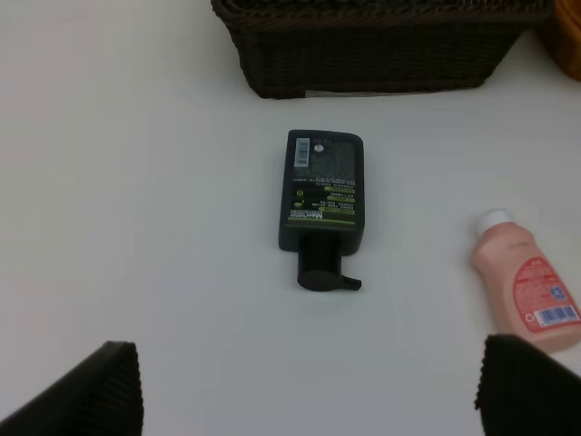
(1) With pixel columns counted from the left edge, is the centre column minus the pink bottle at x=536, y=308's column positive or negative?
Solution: negative
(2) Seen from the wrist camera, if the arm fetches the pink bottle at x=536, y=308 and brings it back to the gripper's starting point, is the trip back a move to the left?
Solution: yes
